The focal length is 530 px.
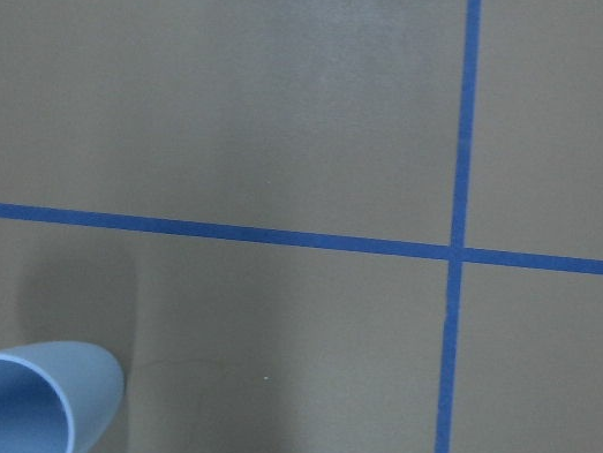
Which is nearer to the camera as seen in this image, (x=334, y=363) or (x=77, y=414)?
(x=77, y=414)

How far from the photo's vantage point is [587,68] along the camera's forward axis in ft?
1.217

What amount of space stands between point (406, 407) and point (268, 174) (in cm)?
18.9

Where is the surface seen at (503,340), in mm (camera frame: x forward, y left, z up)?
(365, -141, -80)

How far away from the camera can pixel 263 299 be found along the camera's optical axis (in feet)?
1.220

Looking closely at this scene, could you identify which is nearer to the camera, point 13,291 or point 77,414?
point 77,414

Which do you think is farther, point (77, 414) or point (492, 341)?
point (492, 341)

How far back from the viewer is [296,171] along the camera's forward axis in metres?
0.375

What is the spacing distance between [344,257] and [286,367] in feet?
0.281

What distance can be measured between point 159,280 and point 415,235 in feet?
0.595

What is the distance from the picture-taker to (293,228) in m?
0.373

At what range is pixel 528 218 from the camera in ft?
1.207

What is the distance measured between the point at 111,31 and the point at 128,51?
0.019 m

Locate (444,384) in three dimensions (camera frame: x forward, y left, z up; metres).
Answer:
(0.365, -0.099, -0.110)

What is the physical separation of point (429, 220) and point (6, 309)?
11.82 inches

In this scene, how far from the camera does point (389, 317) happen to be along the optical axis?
368 mm

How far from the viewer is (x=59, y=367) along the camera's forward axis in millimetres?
293

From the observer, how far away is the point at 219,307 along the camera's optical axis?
1.223ft

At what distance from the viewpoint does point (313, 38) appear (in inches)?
14.89

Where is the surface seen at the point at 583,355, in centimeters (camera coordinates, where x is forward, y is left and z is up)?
(36.2, -19.8, -9.0)

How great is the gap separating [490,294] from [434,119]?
130 mm
